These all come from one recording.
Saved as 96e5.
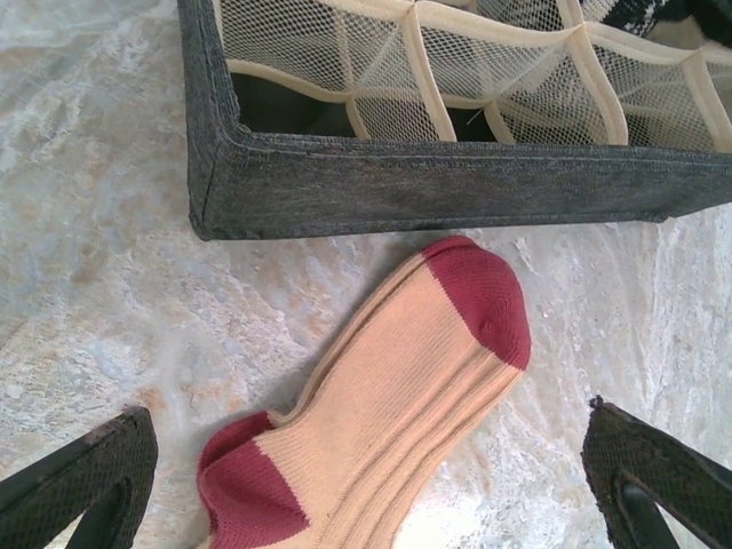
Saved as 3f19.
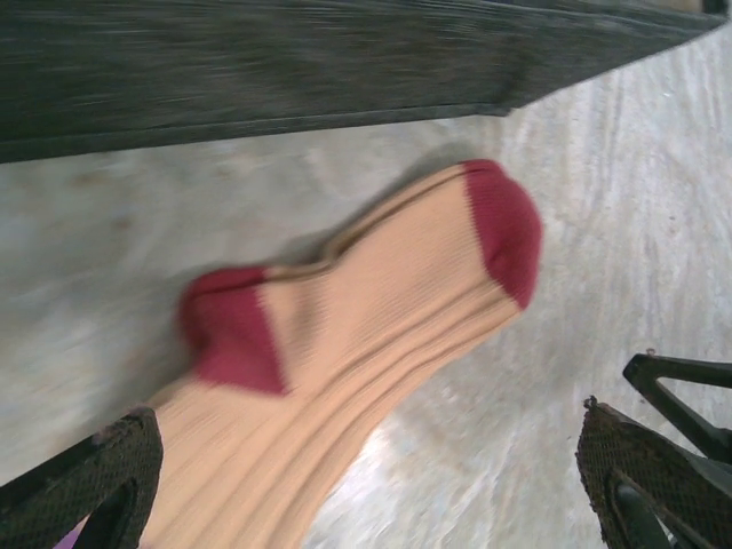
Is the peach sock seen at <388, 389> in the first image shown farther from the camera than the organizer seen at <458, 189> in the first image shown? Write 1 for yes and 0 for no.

1

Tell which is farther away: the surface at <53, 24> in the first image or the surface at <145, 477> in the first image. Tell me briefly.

That's the surface at <53, 24> in the first image.

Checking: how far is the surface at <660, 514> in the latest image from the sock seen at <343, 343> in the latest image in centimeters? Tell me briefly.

Around 12.6 cm, point to point.

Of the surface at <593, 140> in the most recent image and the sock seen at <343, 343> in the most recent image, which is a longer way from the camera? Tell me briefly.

The surface at <593, 140> in the most recent image is further.

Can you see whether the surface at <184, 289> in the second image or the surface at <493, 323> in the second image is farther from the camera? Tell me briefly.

The surface at <493, 323> in the second image sits farther back.

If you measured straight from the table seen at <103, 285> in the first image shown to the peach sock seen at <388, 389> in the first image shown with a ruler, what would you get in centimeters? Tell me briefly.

It comes to 13.5 cm.

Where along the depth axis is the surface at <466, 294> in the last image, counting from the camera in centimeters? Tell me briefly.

I'd say 22.0 cm.

